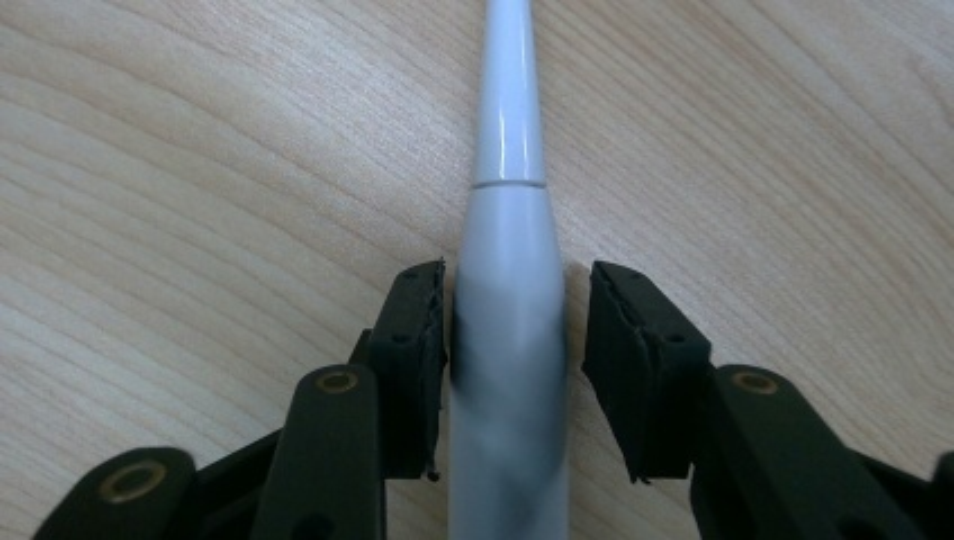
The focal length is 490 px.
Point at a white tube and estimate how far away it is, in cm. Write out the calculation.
Location: (507, 358)
Opposite edges: (457, 270), (561, 270)
Apparent span = 561 - 457 = 104 px
True span: about 1.8 cm
Distance from the camera = focal length * true span / apparent span = 490 * 1.8 / 104 = 8.5 cm
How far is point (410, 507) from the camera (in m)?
0.112
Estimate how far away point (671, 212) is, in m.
0.114
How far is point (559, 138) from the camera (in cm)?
11.4
